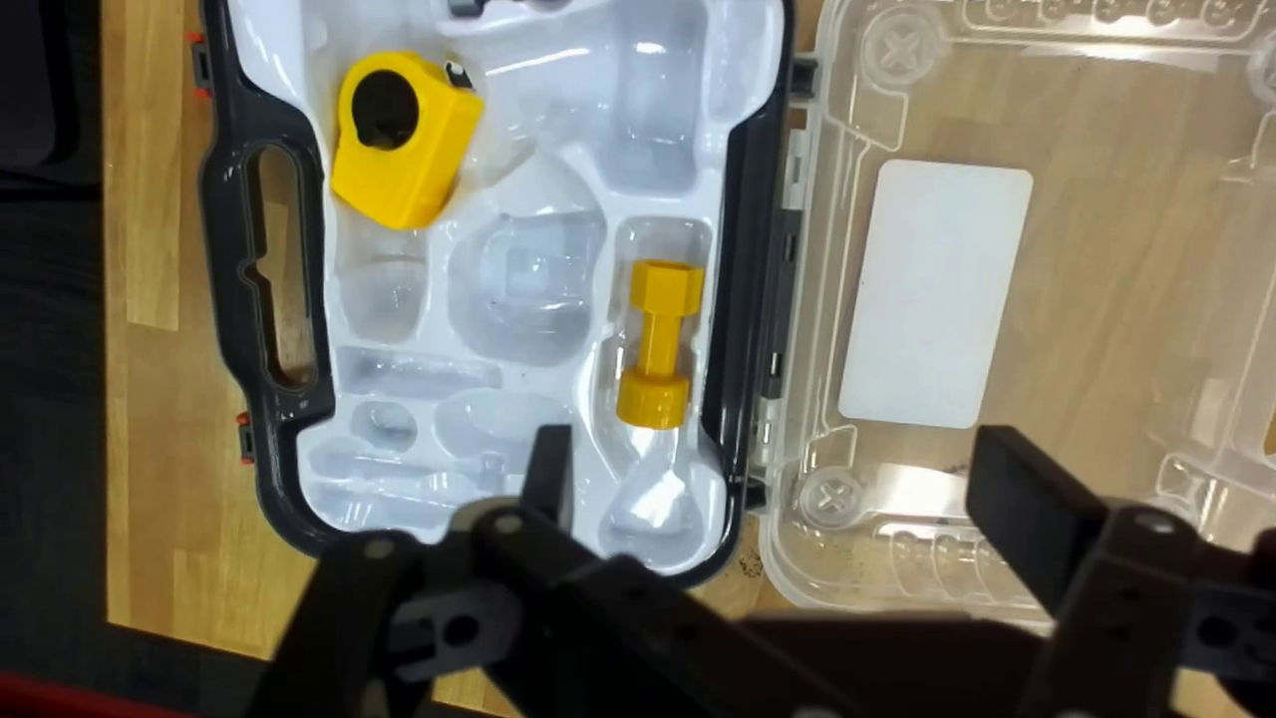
Query: As the camera sees it, on which side, right or left, is the lid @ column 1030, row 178 free to be touched without a sideways swipe also catching the bulkier yellow block @ column 405, row 116?
a) left b) right
Result: b
Query: Drawing a vertical line through the lid, how many of the bulkier yellow block @ column 405, row 116 and the lid lie strictly to its left in the picture: one or none?
a) one b) none
Result: a
